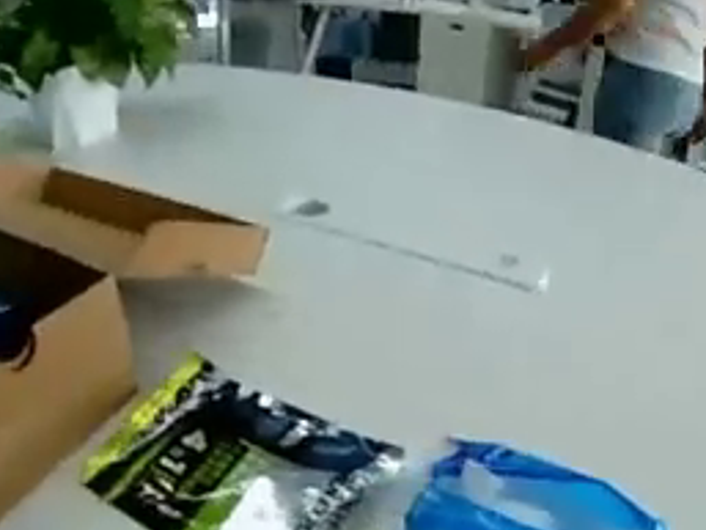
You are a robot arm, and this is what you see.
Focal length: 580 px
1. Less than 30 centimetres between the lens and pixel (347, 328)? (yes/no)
No
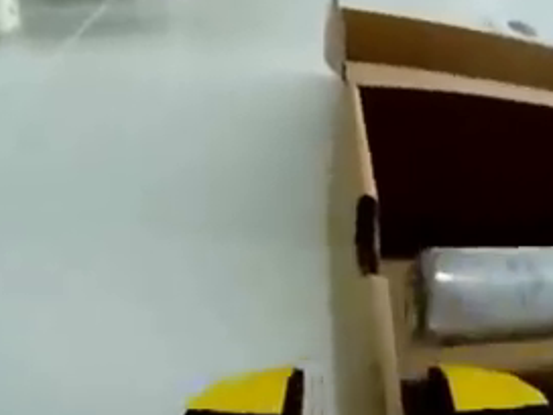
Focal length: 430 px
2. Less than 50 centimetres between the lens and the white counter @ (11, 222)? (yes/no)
Yes
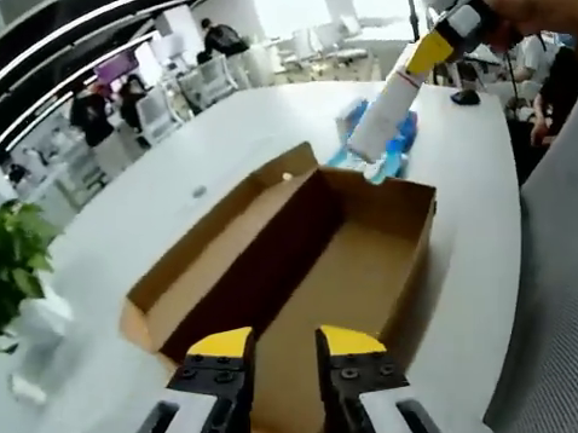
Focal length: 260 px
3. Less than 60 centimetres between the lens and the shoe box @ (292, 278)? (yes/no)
Yes
